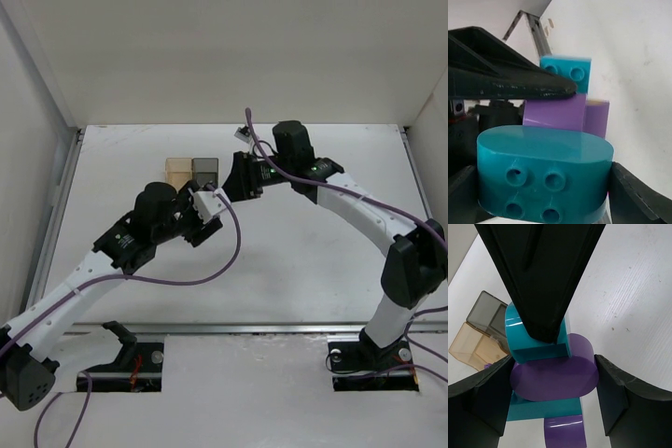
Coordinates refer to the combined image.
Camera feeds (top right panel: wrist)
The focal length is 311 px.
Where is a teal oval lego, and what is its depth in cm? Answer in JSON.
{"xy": [544, 176], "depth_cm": 12.5}
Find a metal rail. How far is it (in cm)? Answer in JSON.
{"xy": [534, 30], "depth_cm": 67.2}
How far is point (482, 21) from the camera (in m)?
0.717
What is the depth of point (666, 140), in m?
0.382
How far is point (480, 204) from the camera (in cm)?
14.0
